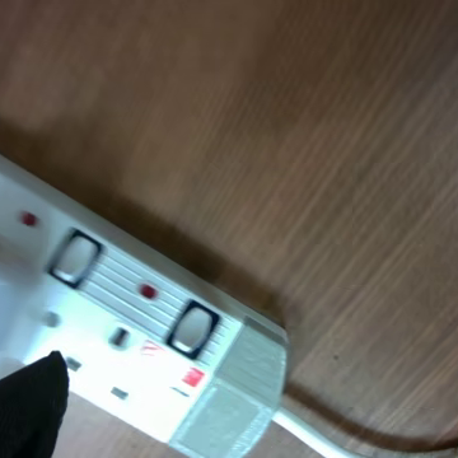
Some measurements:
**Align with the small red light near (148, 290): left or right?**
left

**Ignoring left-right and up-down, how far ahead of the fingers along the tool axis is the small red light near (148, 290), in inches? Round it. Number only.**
3

